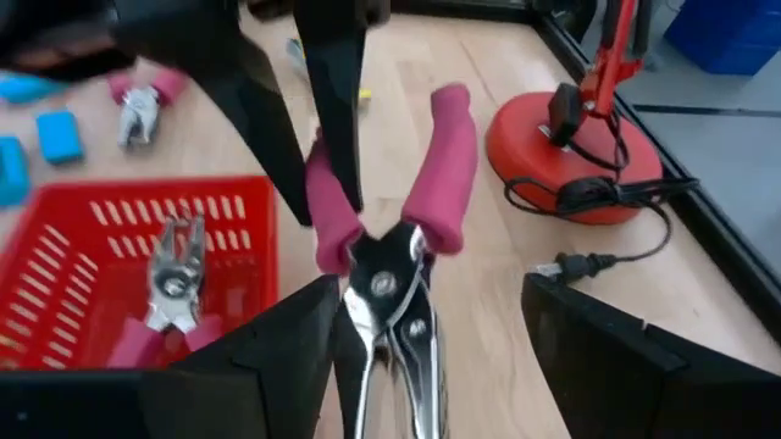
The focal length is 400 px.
Is the red basket at (75, 262) currently positioned right of the claw?
(1) No
(2) Yes
-> (1)
Measured from the camera's view, what's the offset of the pliers at (386, 333) from the small blue rectangular block at (57, 127) in left/right, up/down and forward/back?
(1) left: 23.7 centimeters, down: 9.5 centimeters, back: 18.3 centimeters
(2) right: 23.7 centimeters, up: 9.5 centimeters, back: 18.3 centimeters
(3) left: 23.7 centimeters, up: 9.5 centimeters, back: 18.3 centimeters
(4) right: 23.7 centimeters, down: 9.5 centimeters, back: 18.3 centimeters
-> (4)
If the red basket at (75, 262) were pushed to the pliers at (386, 333), would it move closer to the viewer or farther from the viewer?
(1) closer
(2) farther
-> (1)
Regarding the picture, is the small blue rectangular block at (57, 127) down or up from the red basket at (75, 262)?
(1) up
(2) down
-> (1)
